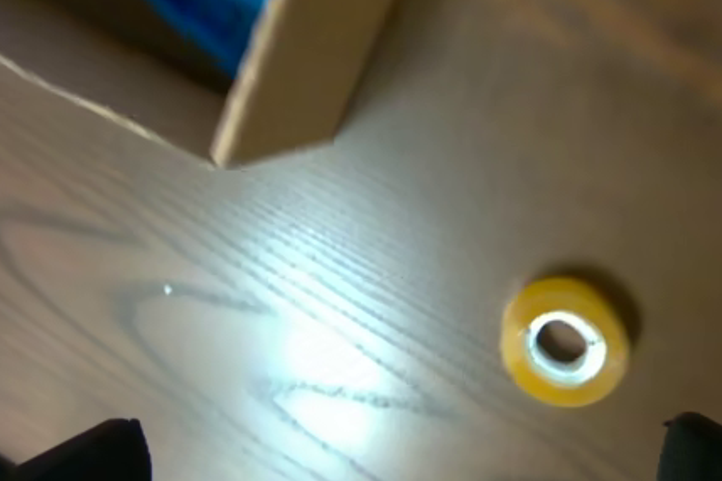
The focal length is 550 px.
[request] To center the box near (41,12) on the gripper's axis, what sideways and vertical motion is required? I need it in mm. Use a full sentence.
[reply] It's 159 millimeters left and 69 millimeters up in the gripper's frame.
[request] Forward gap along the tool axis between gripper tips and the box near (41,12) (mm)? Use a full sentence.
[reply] Only counting the approach direction, the box near (41,12) is forward of the fingertip plane by 190 millimeters.
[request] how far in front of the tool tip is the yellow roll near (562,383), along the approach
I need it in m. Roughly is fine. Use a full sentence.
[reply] Only counting the approach direction, the yellow roll near (562,383) is forward of the fingertip plane by 0.13 meters.
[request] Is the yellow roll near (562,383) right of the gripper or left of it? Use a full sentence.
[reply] To line up with the yellow roll near (562,383), the gripper must shift right.
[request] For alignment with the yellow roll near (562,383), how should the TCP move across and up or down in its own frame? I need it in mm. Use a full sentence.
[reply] It's 75 millimeters right and 88 millimeters down in the gripper's frame.
